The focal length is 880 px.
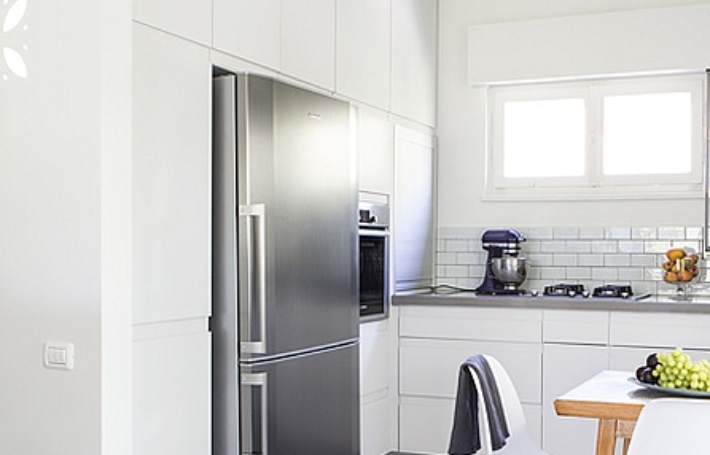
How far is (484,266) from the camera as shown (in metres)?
5.44

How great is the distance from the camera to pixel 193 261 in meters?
3.35

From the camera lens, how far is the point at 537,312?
178 inches

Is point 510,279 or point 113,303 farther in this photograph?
point 510,279

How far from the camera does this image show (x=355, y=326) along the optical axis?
4.08m

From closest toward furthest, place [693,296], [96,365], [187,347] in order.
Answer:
[96,365]
[187,347]
[693,296]

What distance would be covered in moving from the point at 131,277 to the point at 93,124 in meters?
0.51

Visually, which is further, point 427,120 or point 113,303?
point 427,120

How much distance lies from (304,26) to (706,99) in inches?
91.2

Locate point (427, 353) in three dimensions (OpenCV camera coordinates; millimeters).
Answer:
(403, 705, 4845)

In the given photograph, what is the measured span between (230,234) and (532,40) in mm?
2649

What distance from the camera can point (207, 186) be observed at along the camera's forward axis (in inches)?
135

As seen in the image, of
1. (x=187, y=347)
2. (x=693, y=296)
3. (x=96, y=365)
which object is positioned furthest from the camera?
(x=693, y=296)

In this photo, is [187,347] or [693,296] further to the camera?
[693,296]

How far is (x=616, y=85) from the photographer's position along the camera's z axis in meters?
5.10

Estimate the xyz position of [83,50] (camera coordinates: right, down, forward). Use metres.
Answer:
(-0.83, -0.55, 2.88)

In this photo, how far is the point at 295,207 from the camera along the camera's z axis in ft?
11.8

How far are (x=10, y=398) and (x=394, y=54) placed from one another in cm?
295

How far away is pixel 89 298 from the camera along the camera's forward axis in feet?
9.33

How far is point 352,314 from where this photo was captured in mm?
4050

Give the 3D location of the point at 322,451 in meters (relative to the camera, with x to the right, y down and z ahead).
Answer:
(-0.14, 0.96, 3.78)

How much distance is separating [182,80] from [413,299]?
6.61ft

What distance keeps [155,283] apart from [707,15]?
11.2 ft
